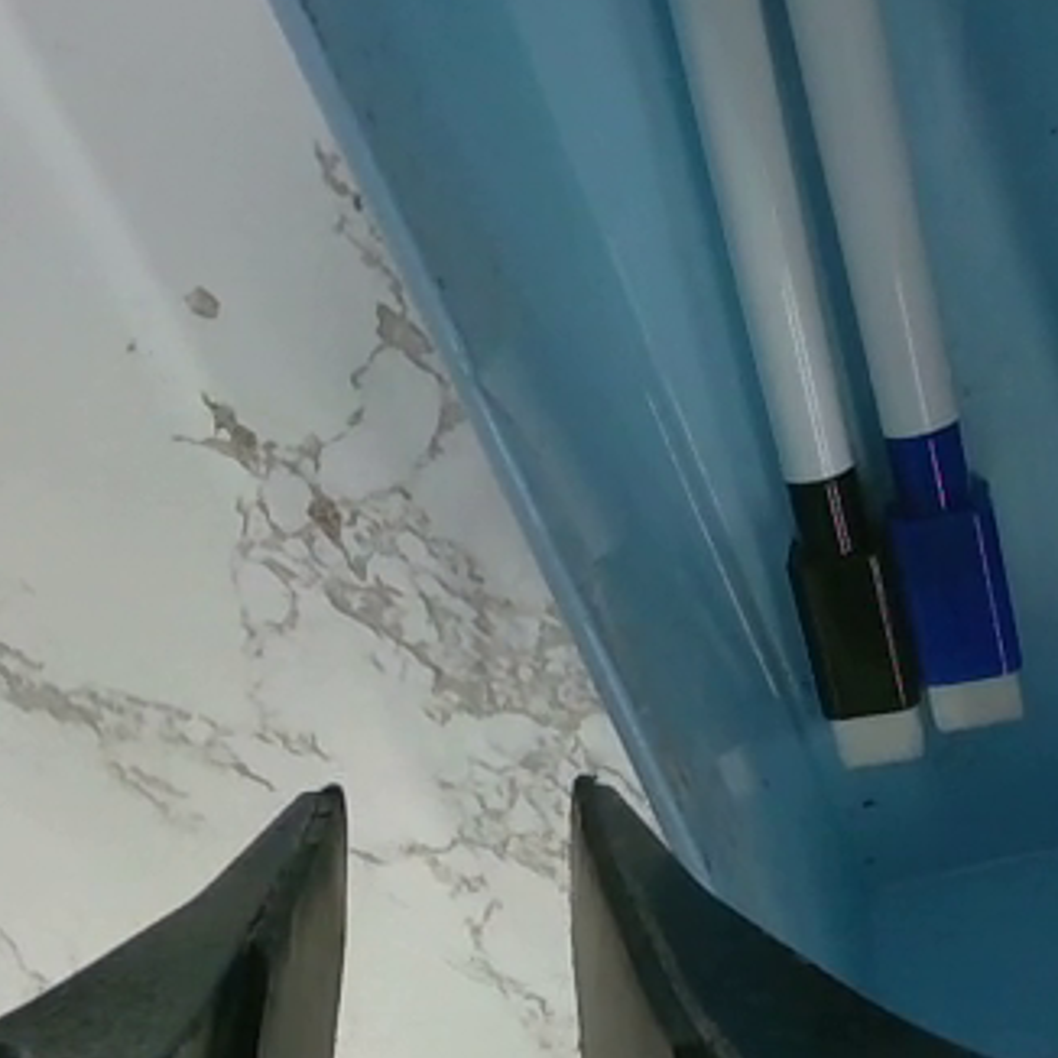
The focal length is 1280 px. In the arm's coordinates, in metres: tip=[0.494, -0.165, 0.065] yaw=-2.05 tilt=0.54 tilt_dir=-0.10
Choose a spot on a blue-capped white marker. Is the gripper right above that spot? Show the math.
Blue-capped white marker: at (881, 232)
Where the gripper would land: (529, 657)
Error right in the image: about 0.044 m
Error up in the image: about 0.063 m
Image right, in the arm's axes = (cos(yaw), sin(yaw)) = (cos(-2.05), sin(-2.05)) = (-0.461, -0.887)
Image up, in the arm's axes = (-sin(yaw), cos(yaw)) = (0.887, -0.461)
Move = error right * image right + error up * image up = 0.044 * (-0.461, -0.887) + 0.063 * (0.887, -0.461) = (0.036, -0.068) m
Goal = tip + move = (0.494, -0.165) + (0.036, -0.068) = (0.530, -0.233) m
Length of the move = sqrt(0.036^2 + (-0.068)^2) = 0.077 m
Lined up (within 0.02 m)? 0.077 >= 0.02, so no
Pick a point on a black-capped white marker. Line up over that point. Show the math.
Black-capped white marker: at (751, 232)
Where the gripper would land: (529, 657)
Error right in the image: about 0.029 m
Error up in the image: about 0.064 m
Image right, in the arm's axes = (cos(yaw), sin(yaw)) = (cos(-2.05), sin(-2.05)) = (-0.461, -0.887)
Image up, in the arm's axes = (-sin(yaw), cos(yaw)) = (0.887, -0.461)
Move = error right * image right + error up * image up = 0.029 * (-0.461, -0.887) + 0.064 * (0.887, -0.461) = (0.043, -0.055) m
Goal = tip + move = (0.494, -0.165) + (0.043, -0.055) = (0.537, -0.220) m
Length of the move = sqrt(0.043^2 + (-0.055)^2) = 0.070 m
Already lined up (within 0.02 m)? 0.070 >= 0.02, so no
